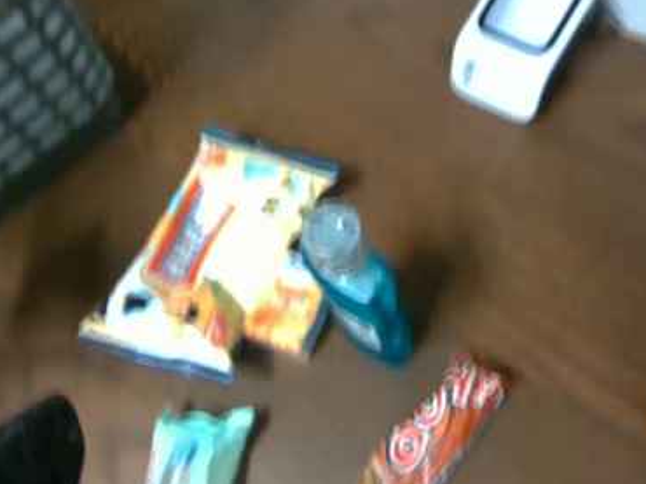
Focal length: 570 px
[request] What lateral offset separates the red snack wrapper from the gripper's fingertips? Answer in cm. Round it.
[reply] right 4
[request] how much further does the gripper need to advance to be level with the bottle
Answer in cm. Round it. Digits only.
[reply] 20
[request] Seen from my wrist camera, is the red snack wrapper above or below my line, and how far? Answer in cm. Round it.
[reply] down 23
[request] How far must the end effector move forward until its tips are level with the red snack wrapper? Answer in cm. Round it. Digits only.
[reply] 20
